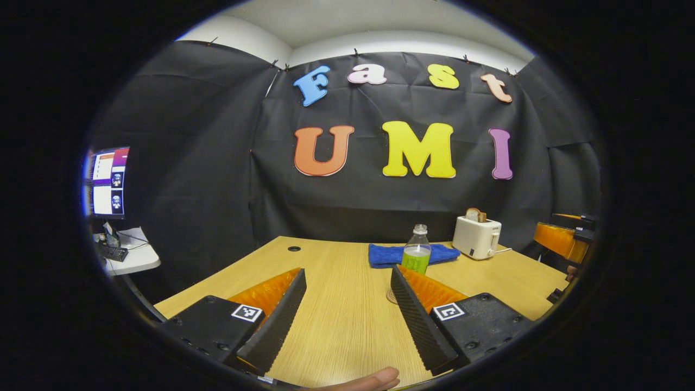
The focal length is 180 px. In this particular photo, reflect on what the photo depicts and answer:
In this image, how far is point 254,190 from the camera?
0.770 m

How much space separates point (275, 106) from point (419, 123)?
0.786 metres

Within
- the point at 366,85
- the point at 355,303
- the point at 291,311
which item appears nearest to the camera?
the point at 291,311

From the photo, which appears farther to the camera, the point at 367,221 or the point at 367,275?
the point at 367,221

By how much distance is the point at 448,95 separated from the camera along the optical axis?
2.066 ft

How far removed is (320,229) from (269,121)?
2.309 feet

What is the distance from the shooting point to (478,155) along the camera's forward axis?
2.011 ft

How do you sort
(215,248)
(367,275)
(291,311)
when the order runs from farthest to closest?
(215,248), (367,275), (291,311)

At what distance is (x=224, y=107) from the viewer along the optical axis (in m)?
0.591

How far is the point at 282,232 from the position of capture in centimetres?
80.4

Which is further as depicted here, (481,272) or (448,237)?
(448,237)

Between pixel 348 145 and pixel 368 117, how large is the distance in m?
0.189

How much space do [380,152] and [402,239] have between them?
0.440m

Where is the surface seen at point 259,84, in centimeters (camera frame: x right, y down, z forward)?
(-54.1, -80.0, 74.6)

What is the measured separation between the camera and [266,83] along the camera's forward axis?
791mm

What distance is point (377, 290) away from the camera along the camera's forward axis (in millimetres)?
360

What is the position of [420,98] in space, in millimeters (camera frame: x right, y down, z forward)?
(365, -570, 669)

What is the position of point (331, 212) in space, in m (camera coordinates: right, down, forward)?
(-0.067, 0.066, 0.742)

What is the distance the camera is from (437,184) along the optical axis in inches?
26.23

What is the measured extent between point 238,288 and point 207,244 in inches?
17.03

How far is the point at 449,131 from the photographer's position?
0.643 metres

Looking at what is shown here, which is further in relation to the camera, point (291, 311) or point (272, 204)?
point (272, 204)

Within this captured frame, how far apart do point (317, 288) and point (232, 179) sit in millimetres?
659
